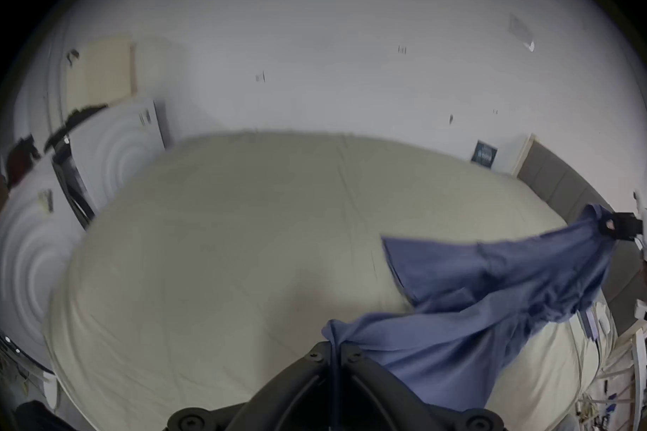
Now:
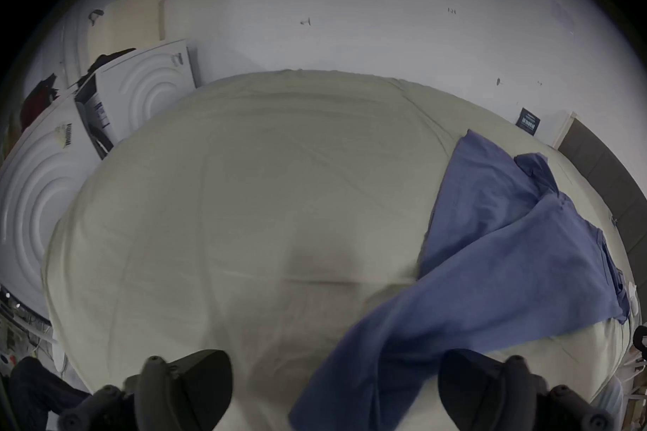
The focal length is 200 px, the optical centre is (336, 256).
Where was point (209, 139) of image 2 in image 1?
[171, 270]
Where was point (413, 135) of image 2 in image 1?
[327, 259]
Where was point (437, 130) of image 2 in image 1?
[356, 241]
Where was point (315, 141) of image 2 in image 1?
[243, 285]
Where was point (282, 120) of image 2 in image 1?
[222, 253]
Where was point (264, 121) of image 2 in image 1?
[210, 254]
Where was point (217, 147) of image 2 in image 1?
[177, 284]
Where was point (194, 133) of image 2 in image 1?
[159, 255]
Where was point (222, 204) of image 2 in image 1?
[187, 347]
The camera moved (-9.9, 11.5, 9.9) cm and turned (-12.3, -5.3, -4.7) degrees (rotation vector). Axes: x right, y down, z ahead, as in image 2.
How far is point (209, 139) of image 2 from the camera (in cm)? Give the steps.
Match in image 1: (171, 270)
Lens distortion: too large to triangulate
Depth ≈ 23.6 cm
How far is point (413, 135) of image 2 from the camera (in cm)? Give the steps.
Match in image 1: (327, 259)
Lens distortion: too large to triangulate
Depth ≈ 25.8 cm
